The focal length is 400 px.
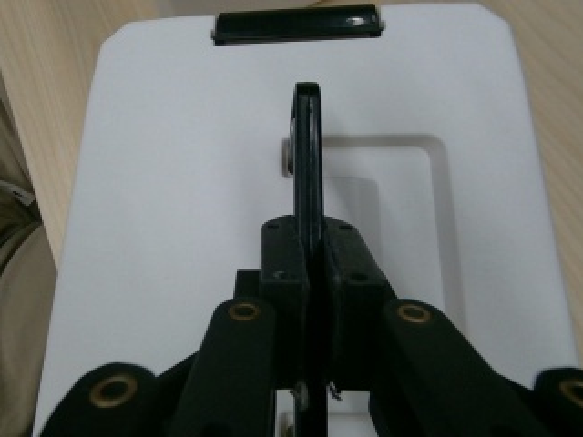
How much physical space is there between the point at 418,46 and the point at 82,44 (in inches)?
9.63

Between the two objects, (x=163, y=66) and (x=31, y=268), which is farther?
(x=31, y=268)

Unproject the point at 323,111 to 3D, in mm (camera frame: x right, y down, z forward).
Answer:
(12, -40, 148)

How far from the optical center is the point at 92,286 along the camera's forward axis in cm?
12.5

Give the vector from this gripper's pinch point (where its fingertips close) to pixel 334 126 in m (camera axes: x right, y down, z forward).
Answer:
(0.014, -0.042, 0.033)

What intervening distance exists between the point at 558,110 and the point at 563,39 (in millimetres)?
59

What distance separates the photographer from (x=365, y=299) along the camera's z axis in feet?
0.24

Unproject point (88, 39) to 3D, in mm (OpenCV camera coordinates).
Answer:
(-149, -132, 280)

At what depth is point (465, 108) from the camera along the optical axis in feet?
0.46

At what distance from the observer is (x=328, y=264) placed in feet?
0.28

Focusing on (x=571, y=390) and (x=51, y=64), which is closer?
(x=571, y=390)

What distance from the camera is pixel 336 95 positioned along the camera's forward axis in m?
0.15

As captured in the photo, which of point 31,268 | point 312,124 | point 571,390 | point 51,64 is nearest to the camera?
point 571,390

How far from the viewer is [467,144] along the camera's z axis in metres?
0.13

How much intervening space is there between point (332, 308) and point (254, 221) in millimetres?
60

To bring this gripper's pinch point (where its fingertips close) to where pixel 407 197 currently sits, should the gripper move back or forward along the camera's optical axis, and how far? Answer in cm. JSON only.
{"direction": "forward", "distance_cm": 2.3}

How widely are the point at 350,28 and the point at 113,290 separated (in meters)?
0.13

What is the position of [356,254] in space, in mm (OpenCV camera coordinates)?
(14, 8, 86)

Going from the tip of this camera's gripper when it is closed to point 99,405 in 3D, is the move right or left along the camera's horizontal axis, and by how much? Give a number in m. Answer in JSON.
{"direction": "left", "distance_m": 0.028}

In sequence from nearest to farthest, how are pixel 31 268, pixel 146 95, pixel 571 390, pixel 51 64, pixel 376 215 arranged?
pixel 571 390, pixel 376 215, pixel 146 95, pixel 51 64, pixel 31 268

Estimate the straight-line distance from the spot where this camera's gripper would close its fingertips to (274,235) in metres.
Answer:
0.02

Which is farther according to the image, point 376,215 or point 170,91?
point 170,91

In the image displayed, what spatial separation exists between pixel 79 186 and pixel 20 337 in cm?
23.6

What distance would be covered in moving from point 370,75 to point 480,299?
0.288 feet

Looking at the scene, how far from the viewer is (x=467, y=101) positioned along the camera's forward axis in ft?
0.46

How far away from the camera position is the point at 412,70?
149 mm

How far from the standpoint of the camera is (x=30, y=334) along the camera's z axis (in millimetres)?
304
